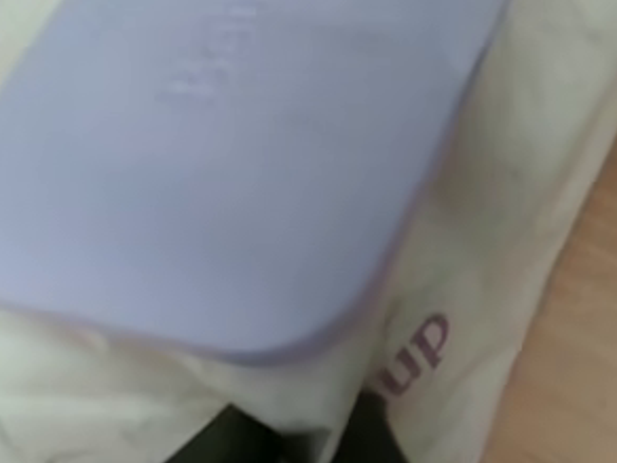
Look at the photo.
the pack at (552, 53) distance from lens	0.148 m.
the point at (449, 330) camera depth	0.138 m.
estimated 3D distance, the point at (584, 144) to the pack at (552, 53)	0.018 m.
camera-to-point at (449, 318) distance	0.137 m.
depth reading for the point at (584, 339)	0.179 m.
the point at (176, 301) distance from lens	0.108 m.
farther object (the point at (584, 144) | the point at (13, 411))	The point at (584, 144).
